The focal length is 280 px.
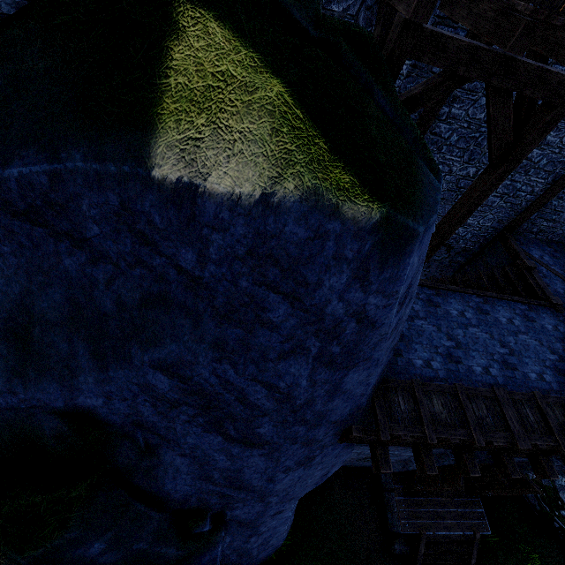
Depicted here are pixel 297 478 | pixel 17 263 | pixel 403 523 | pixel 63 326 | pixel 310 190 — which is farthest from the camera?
pixel 403 523

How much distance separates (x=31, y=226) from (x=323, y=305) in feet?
10.2

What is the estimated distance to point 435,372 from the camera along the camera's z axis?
20.0 ft

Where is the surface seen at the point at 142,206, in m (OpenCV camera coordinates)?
(-1.35, -0.73, 2.72)

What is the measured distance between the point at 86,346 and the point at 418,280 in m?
4.56

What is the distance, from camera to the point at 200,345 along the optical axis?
3348mm

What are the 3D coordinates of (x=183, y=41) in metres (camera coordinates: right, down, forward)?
(-0.91, -2.21, 2.59)

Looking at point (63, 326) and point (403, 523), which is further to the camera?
point (403, 523)

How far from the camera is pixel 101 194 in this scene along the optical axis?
8.83 feet

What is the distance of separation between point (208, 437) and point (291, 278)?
2.87 metres

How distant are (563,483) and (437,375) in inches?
334

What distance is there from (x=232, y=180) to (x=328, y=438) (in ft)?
15.7

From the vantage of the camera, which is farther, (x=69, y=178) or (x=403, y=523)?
(x=403, y=523)

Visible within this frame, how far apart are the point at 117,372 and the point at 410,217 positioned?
386cm

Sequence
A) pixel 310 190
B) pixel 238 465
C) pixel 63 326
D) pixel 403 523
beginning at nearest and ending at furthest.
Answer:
pixel 310 190 → pixel 63 326 → pixel 238 465 → pixel 403 523

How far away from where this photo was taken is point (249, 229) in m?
2.67

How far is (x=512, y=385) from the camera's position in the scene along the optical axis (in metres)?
6.34

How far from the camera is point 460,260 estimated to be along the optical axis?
38.4ft

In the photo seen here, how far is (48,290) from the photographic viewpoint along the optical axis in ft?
10.3

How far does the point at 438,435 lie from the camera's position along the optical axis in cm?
522

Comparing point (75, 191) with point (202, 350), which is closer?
point (75, 191)

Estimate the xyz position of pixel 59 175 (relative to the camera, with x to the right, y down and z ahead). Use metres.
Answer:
(-2.05, -0.99, 2.60)

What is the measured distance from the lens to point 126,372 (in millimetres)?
3490
